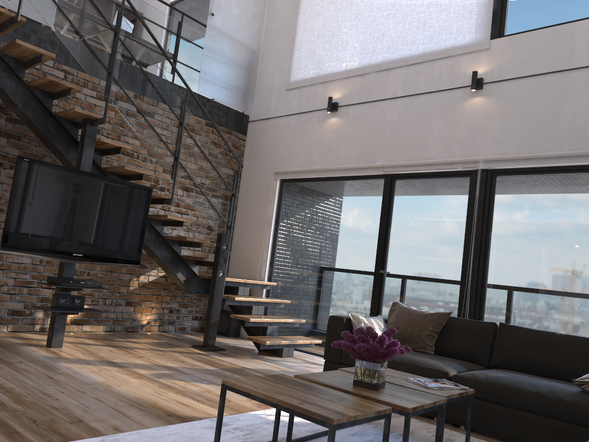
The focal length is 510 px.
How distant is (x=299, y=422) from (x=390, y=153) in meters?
3.24

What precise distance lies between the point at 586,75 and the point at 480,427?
3011mm

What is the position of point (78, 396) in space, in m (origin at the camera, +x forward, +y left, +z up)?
(3.00, 1.27, -0.99)

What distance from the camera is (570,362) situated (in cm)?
354

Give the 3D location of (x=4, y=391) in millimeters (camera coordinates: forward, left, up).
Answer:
(2927, 1662, -930)

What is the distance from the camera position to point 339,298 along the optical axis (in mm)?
5645

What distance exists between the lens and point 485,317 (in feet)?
15.0

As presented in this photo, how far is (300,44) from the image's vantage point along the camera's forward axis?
6536 mm

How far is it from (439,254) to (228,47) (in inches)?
151

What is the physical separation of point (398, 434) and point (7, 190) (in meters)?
4.04

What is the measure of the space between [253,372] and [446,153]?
9.05ft

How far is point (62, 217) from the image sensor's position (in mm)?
4202

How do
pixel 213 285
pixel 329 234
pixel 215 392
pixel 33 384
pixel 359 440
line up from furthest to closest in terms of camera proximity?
pixel 329 234 > pixel 213 285 > pixel 215 392 > pixel 33 384 > pixel 359 440

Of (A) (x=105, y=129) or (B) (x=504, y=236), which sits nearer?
(B) (x=504, y=236)

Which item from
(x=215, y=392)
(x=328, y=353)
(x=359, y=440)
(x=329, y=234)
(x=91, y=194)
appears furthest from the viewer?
(x=329, y=234)

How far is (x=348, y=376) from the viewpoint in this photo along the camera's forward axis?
277cm

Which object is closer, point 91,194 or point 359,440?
point 359,440

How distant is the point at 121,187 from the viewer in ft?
15.0

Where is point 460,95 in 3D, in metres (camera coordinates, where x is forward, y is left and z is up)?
(4.97, -1.62, 1.30)

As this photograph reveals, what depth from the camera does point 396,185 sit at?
5.40 m

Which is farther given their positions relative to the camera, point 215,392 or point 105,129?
point 105,129

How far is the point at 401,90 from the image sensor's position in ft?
17.8

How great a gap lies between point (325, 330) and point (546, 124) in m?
3.03
